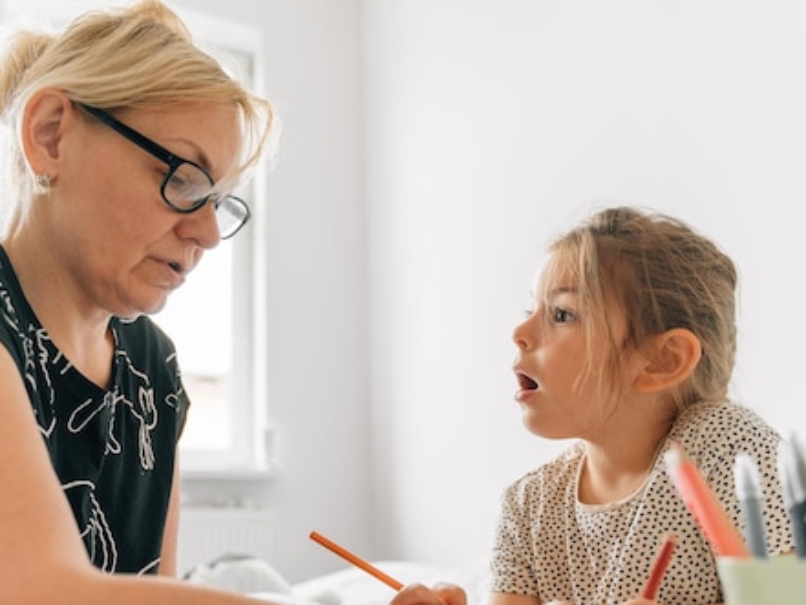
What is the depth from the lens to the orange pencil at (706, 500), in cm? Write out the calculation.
Edge pixels: (670, 448), (736, 558)
Actual size across the view ≈ 5.9 cm
Apparent size = √((736 - 670)² + (558 - 448)²) = 128 px
Focal length ≈ 1090 px
Distance = focal length · actual size / apparent size = 1090 · 5.9 / 128 = 50.2 cm
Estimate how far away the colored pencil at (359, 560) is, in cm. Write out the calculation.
Edge pixels: (309, 533), (402, 589)
Actual size across the view ≈ 10.7 cm
Apparent size = √((402 - 309)² + (589 - 533)²) = 109 px
Distance = focal length · actual size / apparent size = 1090 · 10.7 / 109 = 107.0 cm
